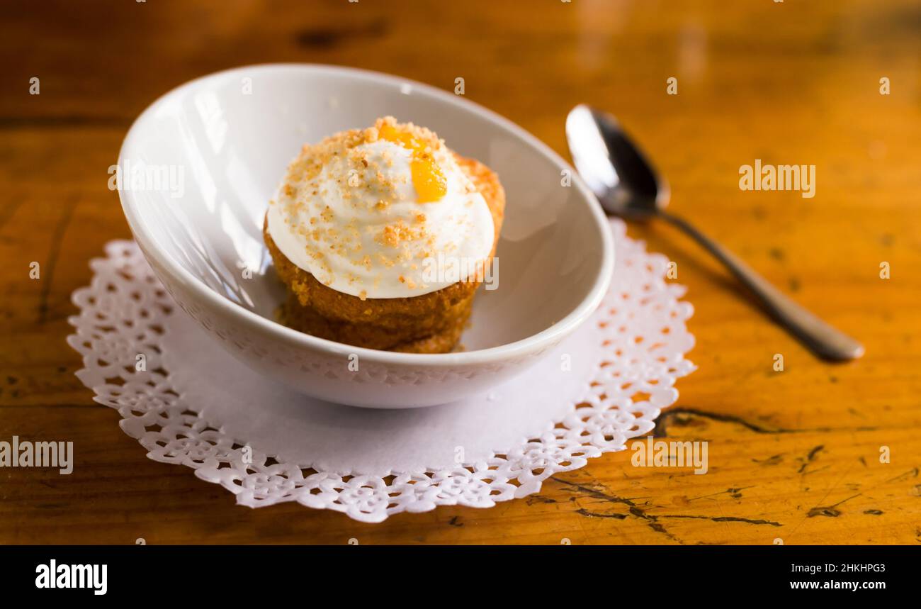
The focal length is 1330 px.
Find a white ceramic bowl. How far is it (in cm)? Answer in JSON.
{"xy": [244, 164], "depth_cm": 41.4}
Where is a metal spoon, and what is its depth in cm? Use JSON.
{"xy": [650, 202], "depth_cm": 47.3}
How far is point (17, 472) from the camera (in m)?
0.333
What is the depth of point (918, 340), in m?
0.424
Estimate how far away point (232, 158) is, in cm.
40.9
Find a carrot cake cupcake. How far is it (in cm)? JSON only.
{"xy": [384, 239], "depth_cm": 34.9}
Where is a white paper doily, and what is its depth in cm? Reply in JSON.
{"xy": [380, 442], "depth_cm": 35.0}
